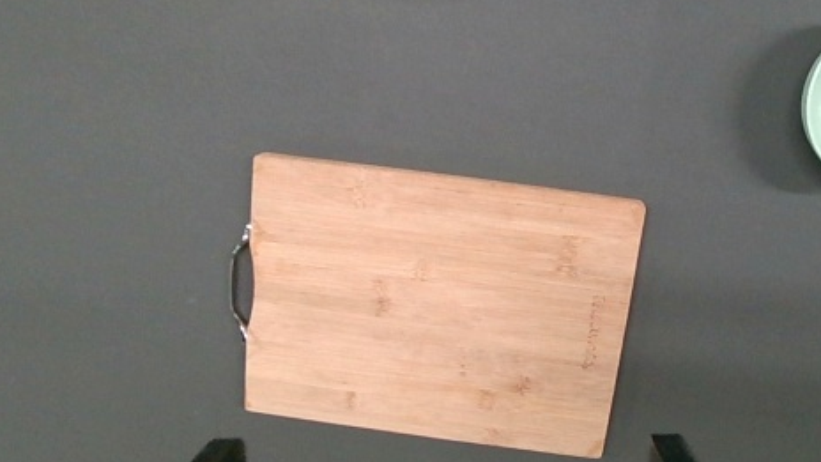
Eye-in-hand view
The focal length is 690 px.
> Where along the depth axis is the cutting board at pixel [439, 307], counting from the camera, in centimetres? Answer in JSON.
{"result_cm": 59.5}
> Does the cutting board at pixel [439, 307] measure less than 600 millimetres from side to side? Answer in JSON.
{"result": true}
